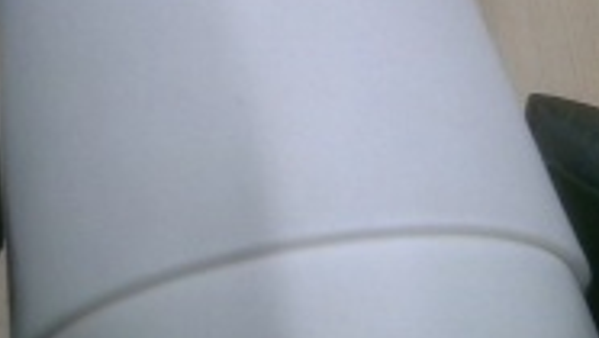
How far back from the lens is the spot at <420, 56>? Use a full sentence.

From where the picture was taken, the spot at <420, 56> is about 70 millimeters away.

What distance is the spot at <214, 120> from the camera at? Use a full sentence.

From the viewpoint of this photo, the spot at <214, 120> is 62 millimeters away.

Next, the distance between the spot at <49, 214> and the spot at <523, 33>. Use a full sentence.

The 3D distance between the spot at <49, 214> and the spot at <523, 33> comes to 175 millimeters.

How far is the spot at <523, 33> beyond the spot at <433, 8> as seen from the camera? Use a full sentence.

The extra depth of the spot at <523, 33> over the spot at <433, 8> is 137 millimeters.

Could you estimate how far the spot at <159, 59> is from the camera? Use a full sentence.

From the viewpoint of this photo, the spot at <159, 59> is 66 millimeters away.

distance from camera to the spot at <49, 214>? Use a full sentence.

The estimated depth of the spot at <49, 214> from the camera is 66 millimeters.

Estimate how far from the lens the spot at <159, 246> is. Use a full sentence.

In this image, the depth of the spot at <159, 246> is roughly 59 millimeters.

